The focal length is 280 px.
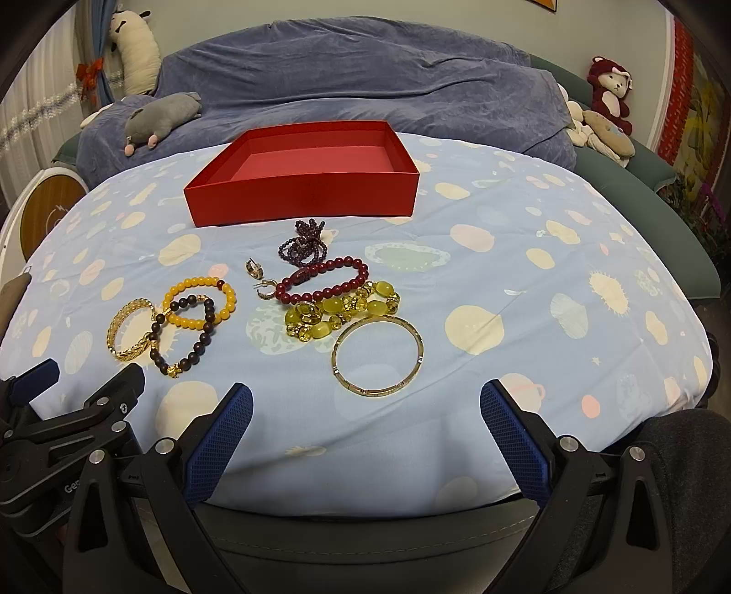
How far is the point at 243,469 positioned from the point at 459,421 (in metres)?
0.124

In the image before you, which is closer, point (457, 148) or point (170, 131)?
point (457, 148)

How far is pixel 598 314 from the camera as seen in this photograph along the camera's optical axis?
205 mm

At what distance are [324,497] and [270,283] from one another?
158mm

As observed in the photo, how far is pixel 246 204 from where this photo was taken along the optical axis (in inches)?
9.99

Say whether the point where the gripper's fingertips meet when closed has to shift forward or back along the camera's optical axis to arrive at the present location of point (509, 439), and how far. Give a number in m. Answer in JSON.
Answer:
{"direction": "back", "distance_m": 0.047}

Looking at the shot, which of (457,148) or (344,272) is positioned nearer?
(344,272)

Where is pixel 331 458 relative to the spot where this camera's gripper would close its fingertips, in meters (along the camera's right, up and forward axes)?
(-0.020, -0.043, 0.005)

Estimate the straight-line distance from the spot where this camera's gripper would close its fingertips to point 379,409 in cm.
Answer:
3.2

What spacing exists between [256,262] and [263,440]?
0.151m

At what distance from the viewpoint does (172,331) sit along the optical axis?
0.181 metres

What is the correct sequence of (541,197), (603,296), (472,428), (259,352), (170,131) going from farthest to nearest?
(170,131) > (541,197) > (603,296) > (259,352) > (472,428)

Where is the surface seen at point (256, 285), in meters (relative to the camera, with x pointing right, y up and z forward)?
(-0.088, 0.017, 0.213)

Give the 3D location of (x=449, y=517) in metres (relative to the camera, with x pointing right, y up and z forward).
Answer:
(0.044, -0.112, 0.115)

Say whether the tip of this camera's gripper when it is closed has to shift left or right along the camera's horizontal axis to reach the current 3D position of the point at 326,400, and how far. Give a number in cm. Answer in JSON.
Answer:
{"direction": "left", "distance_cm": 2.4}

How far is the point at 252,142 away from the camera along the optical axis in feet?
1.308

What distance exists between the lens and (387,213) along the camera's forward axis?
0.278 metres

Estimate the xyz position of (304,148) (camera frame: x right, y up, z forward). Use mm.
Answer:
(-106, 270, 420)

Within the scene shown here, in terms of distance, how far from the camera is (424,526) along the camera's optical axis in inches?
4.43

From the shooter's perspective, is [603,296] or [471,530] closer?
[471,530]

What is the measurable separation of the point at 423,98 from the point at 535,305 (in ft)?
4.128

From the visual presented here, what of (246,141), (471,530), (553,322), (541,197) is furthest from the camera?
(246,141)

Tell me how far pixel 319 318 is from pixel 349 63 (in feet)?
4.479

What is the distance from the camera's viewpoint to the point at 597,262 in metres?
0.258

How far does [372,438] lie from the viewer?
14.2 cm

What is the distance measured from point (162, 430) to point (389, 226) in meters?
0.257

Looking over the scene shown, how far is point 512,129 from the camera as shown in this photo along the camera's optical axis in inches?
33.81
